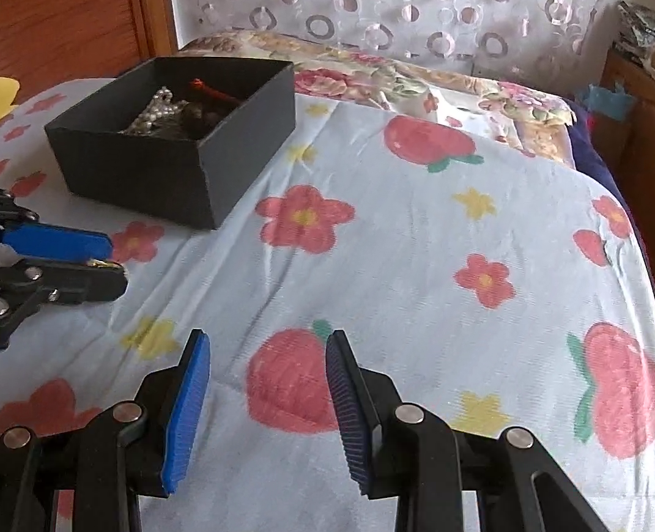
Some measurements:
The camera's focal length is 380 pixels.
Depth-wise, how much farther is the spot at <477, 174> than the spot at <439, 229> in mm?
41
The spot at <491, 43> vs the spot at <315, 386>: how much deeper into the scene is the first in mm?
1404
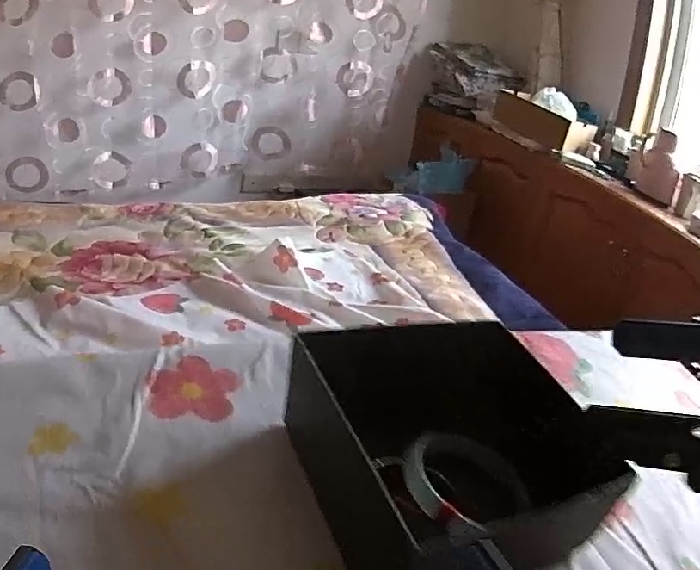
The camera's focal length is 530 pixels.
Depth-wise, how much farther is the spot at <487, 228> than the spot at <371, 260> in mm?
780
